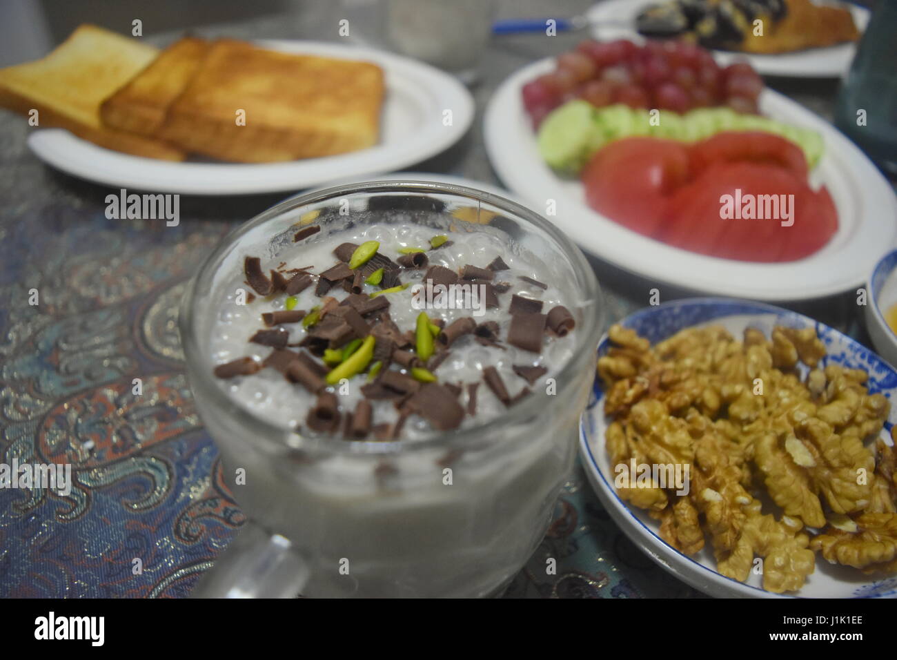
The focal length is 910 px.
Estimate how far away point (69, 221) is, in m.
0.364
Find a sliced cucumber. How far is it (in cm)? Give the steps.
Pixel: (570, 136)
Edges: (553, 167), (588, 103)
Size in the image = sqrt((588 - 553)^2 + (167 - 103)^2) = 73 px
Physical size ≈ 3.1 cm
Distance from the camera = focal length * physical size / size in the image = 910 * 3.1 / 73 = 38.6 cm
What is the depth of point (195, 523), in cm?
27.1
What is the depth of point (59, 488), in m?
0.277
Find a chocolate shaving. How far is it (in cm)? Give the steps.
Pixel: (437, 406)
Edges: (415, 393), (460, 421)
Size in the image = sqrt((460 - 415)^2 + (421 - 393)^2) = 53 px
Physical size ≈ 1.3 cm
Distance from the camera = focal length * physical size / size in the image = 910 * 1.3 / 53 = 22.3 cm
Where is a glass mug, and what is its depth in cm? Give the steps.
Pixel: (391, 483)
Edges: (326, 594), (484, 192)
Size in the image = sqrt((484 - 326)^2 + (594 - 192)^2) = 432 px
Physical size ≈ 10.4 cm
Distance from the camera = focal length * physical size / size in the image = 910 * 10.4 / 432 = 21.9 cm
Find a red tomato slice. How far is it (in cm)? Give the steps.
Pixel: (741, 199)
Edges: (666, 212), (836, 218)
Size in the image = sqrt((836 - 666)^2 + (218 - 212)^2) = 170 px
Physical size ≈ 6.5 cm
Distance from the camera = focal length * physical size / size in the image = 910 * 6.5 / 170 = 34.8 cm
